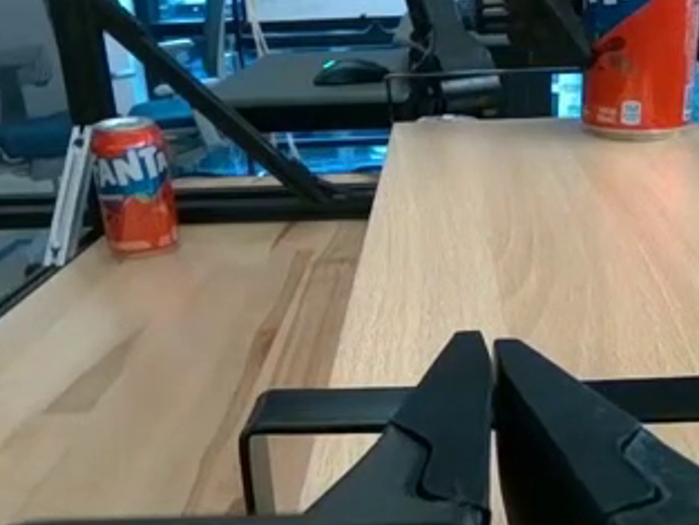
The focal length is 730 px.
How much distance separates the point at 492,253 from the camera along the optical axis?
0.260 metres

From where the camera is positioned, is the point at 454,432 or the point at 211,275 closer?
the point at 454,432

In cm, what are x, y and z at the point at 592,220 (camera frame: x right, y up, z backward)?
(9.9, 1.7, -28.4)

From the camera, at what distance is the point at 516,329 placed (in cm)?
20.4

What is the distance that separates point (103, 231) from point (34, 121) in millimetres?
2158

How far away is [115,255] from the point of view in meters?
0.723

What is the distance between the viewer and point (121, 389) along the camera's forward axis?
0.484 meters

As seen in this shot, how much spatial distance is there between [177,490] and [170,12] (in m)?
3.536

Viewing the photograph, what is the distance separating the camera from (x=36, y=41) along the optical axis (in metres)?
2.727

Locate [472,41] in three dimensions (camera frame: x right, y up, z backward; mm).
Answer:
(122, 219, -699)

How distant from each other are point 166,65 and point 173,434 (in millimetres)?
432

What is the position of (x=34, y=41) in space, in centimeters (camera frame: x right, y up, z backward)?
(-112.6, 80.1, -272.2)

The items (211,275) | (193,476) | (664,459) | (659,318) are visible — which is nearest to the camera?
(664,459)

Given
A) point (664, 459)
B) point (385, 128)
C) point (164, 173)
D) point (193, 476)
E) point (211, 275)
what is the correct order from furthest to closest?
point (385, 128) > point (164, 173) > point (211, 275) > point (193, 476) > point (664, 459)

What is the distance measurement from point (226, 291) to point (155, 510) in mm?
269

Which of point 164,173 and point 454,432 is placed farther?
point 164,173

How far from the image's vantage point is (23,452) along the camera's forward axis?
0.428 meters

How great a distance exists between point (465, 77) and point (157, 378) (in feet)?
1.284

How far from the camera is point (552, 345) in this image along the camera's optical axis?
194mm

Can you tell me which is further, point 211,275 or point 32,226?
point 32,226

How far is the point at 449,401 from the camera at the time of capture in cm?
7.9

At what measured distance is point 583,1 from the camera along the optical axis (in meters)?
0.395

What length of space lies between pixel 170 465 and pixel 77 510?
4.9 cm
